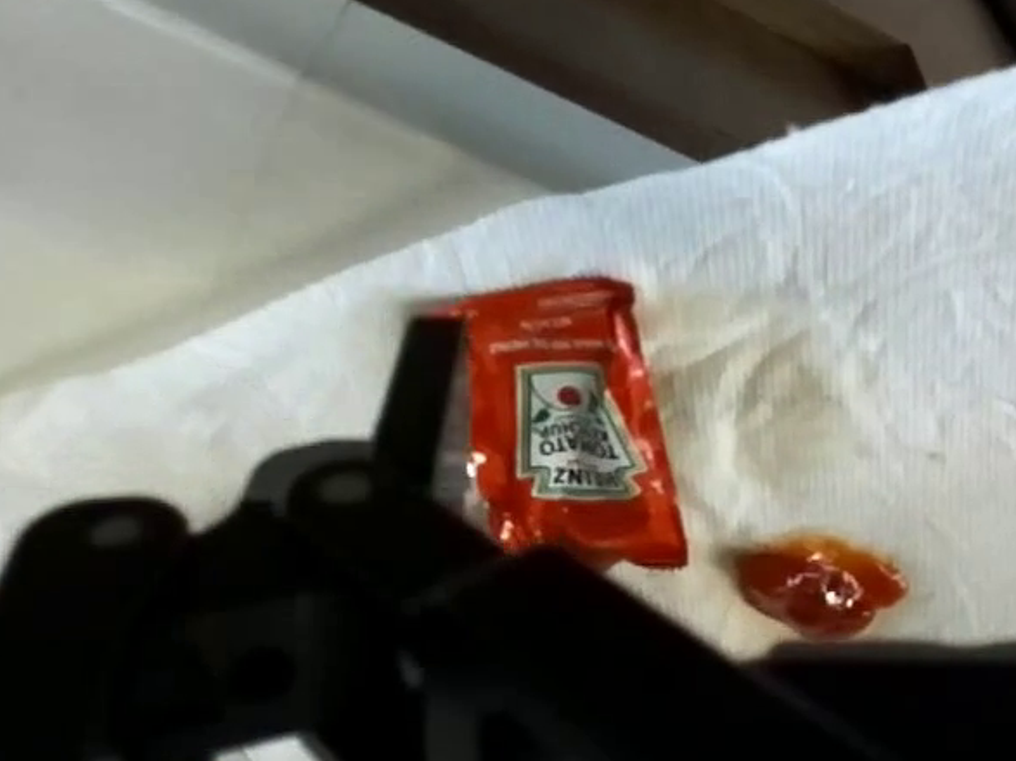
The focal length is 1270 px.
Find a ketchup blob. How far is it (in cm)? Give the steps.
Pixel: (819, 585)
Edge pixels: (736, 586), (906, 586)
Span in pixels = 906 - 736 = 170 px
True span: about 3.5 cm
Depth = focal length * true span / span in pixels = 1270 * 3.5 / 170 = 26.1 cm
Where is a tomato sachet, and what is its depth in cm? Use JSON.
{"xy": [566, 422], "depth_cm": 23.6}
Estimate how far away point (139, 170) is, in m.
0.226
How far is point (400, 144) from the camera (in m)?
0.221
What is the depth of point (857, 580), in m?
0.263
